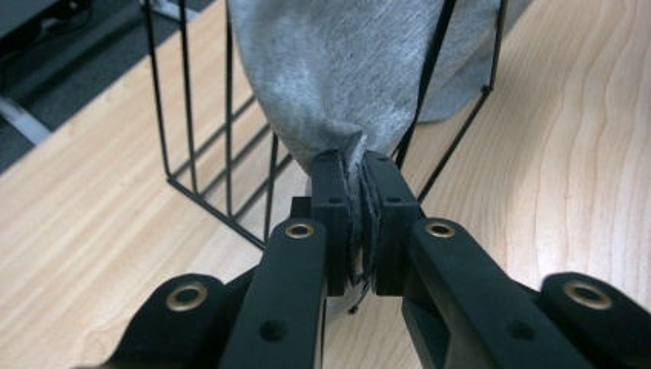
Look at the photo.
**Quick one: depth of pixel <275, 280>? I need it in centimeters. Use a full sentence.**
The camera is separated from pixel <275, 280> by 6.0 centimeters.

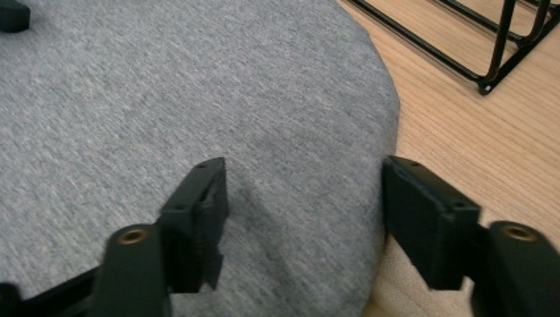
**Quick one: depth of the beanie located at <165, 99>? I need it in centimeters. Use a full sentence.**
The camera is separated from the beanie located at <165, 99> by 12.6 centimeters.

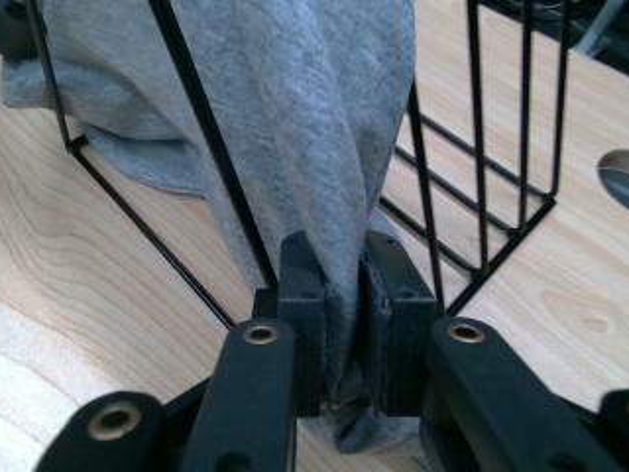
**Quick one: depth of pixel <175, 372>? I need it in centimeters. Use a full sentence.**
The camera is separated from pixel <175, 372> by 16.2 centimeters.

